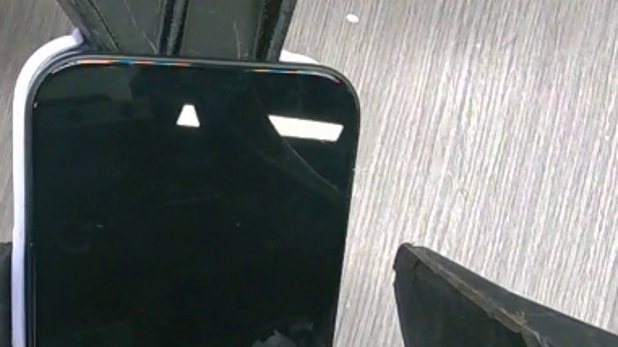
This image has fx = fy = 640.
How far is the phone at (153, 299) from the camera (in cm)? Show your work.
Real size ~ 7.0 cm
Edges: (13, 299), (338, 299)
Size in pixels = 338 - 13 = 325 px
Distance from the camera = focal length * real size / size in pixels = 640 * 7.0 / 325 = 13.8 cm
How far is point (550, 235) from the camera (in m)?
0.299
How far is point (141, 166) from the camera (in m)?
0.128
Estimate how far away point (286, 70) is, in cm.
13.2
